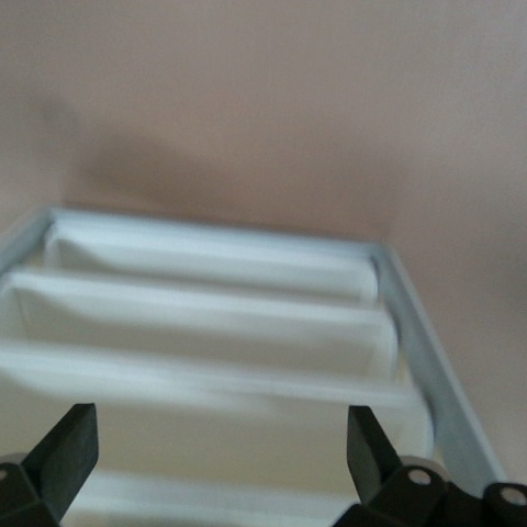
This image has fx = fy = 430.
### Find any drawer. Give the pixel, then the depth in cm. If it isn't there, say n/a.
(224, 492), 17.9 centimetres

